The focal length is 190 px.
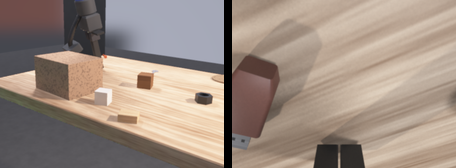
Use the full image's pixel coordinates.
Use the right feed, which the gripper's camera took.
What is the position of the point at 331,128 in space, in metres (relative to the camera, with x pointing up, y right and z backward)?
(-0.021, -0.006, -0.088)

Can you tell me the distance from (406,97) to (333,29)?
0.043m

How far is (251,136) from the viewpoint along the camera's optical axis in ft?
0.222

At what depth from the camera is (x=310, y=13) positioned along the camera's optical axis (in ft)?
0.187

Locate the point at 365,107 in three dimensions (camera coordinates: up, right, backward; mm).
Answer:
(-10, 9, -82)

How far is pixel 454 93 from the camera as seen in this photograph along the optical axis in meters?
0.081

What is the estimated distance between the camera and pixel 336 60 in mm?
67

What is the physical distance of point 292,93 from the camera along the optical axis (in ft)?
0.243

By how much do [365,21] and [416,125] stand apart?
5.8 centimetres

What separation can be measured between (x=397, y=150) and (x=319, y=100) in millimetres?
55

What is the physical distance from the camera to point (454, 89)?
0.080 m

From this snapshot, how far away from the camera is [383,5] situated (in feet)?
0.189

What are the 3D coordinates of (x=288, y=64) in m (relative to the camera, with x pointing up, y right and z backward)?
(0.007, -0.020, -0.066)

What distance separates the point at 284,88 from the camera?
0.237 feet

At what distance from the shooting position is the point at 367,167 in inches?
4.31
